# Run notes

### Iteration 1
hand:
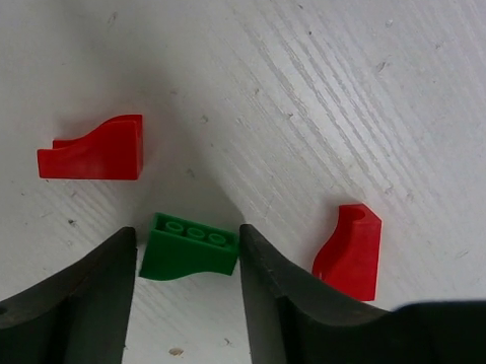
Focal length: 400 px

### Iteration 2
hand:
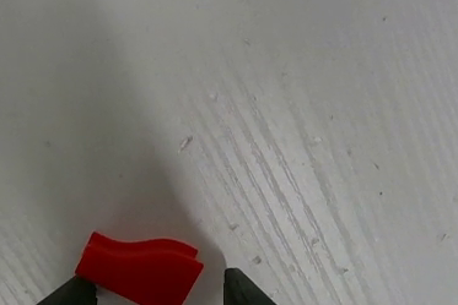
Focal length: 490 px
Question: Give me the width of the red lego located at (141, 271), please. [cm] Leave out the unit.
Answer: 1.9

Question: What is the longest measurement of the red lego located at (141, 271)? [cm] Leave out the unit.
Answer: 3.4

